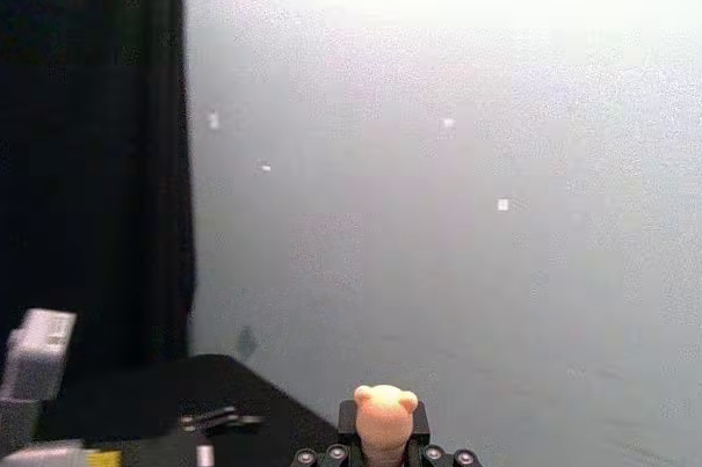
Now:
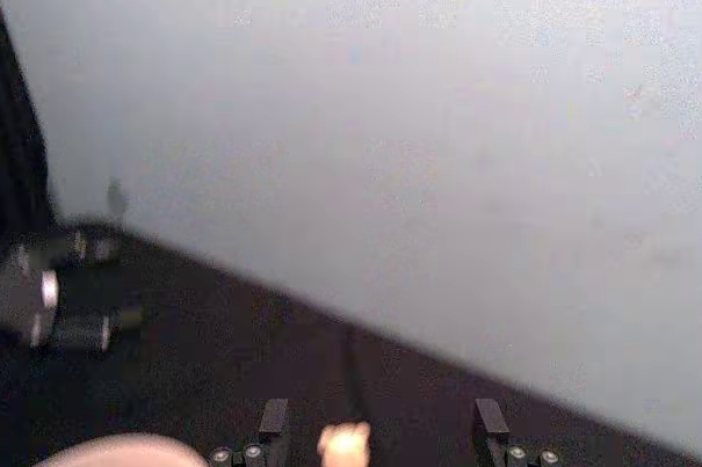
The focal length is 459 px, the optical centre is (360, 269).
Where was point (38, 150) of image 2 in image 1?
[191, 290]
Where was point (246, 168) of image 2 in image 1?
[370, 339]
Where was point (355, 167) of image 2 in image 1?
[476, 358]
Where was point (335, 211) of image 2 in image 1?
[452, 394]
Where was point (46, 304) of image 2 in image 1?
out of view
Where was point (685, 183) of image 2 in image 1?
out of view
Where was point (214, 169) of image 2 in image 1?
[339, 334]
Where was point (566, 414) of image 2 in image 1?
out of view
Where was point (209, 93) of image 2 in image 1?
[347, 271]
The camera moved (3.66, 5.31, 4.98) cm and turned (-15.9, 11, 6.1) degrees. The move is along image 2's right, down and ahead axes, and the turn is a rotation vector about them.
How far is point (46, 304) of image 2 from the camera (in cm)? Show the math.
Match in image 1: out of view, so can't triangulate
Estimated depth ≈ 32.7 cm
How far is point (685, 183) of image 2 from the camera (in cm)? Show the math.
Match in image 1: out of view, so can't triangulate
Estimated depth ≈ 33.3 cm
